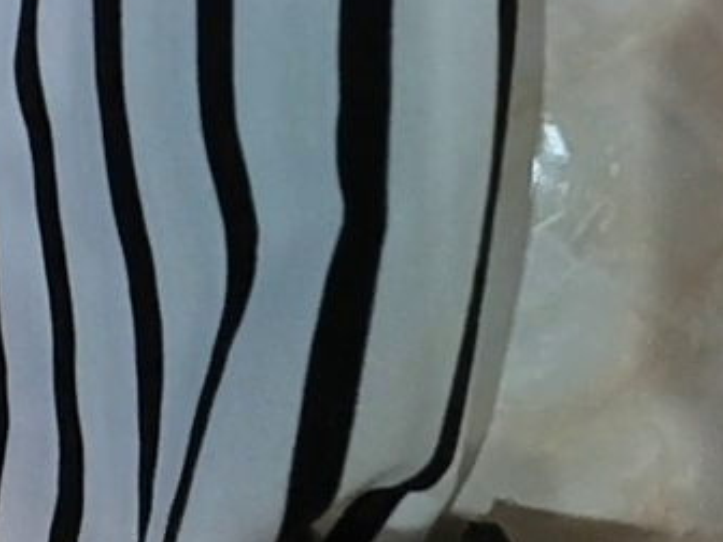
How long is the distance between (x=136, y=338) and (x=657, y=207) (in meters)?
0.08

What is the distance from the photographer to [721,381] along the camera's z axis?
8.4 cm

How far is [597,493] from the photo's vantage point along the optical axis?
92 millimetres

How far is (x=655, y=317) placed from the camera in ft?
0.28

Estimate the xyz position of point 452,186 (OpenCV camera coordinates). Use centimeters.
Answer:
(1.0, -0.9, 8.1)

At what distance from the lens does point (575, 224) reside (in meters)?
0.09

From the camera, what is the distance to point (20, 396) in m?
0.12

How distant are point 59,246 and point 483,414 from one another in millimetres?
70

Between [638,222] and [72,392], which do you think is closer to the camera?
[638,222]

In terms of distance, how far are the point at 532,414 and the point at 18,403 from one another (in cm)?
8.9

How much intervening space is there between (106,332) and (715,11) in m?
0.10

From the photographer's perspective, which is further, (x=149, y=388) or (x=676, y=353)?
(x=149, y=388)

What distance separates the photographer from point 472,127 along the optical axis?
79 millimetres

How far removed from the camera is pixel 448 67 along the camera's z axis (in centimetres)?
7.8

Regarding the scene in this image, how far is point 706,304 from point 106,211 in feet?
0.28

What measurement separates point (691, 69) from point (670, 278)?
0.03 meters

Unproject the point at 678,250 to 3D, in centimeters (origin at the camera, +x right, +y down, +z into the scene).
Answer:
(3.9, -0.2, 8.4)

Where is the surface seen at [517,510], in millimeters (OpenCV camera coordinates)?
(21, 34, 97)

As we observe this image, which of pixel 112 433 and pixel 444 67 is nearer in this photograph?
pixel 444 67

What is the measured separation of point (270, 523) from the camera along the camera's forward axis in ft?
0.28

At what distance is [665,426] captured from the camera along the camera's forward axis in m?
0.09
